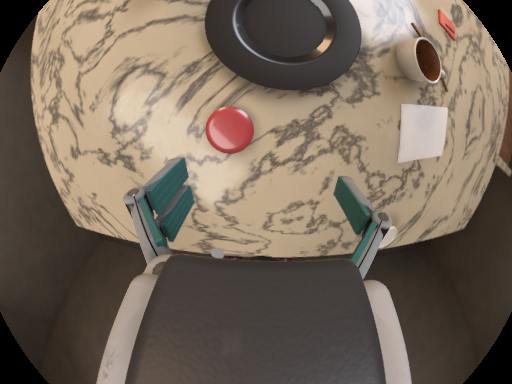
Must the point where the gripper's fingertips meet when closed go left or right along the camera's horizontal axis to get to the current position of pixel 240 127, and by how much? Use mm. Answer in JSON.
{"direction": "left", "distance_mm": 30}

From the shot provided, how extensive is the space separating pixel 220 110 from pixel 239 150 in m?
0.075

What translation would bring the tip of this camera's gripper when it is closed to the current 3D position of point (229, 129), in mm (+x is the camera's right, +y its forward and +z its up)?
(-48, 127, 93)

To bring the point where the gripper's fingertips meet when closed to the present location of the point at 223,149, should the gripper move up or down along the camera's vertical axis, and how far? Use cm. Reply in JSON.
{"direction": "up", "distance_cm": 6.5}

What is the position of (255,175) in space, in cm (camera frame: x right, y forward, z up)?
(-0.1, 31.7, 3.1)

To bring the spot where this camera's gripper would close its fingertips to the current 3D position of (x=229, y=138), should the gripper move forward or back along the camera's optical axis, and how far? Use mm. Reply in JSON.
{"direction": "forward", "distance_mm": 135}

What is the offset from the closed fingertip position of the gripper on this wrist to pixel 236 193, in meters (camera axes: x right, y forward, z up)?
(-0.045, 0.208, -0.010)

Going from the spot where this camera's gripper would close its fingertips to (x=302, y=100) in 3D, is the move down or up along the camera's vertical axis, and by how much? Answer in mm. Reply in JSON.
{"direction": "up", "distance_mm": 138}

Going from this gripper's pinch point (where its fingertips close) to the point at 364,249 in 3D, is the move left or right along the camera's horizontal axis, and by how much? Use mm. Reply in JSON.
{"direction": "right", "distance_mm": 45}

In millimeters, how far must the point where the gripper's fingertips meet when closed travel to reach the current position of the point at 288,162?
181

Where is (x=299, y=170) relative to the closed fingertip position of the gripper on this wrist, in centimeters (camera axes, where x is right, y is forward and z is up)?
(7.5, 17.4, 3.2)

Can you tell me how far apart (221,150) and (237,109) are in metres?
0.075

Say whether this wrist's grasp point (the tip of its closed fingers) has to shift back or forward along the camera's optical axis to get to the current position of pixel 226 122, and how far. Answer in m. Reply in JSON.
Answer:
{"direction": "forward", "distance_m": 0.121}

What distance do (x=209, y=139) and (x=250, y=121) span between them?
75mm

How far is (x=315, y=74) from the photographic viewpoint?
199 millimetres

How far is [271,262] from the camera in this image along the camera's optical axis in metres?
0.023

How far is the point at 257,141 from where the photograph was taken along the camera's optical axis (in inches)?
11.03

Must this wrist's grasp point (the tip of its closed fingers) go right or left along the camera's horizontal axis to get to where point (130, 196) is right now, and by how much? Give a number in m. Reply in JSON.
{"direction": "left", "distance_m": 0.075}

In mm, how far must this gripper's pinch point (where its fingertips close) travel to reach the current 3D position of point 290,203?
229

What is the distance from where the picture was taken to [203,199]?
1.158 feet
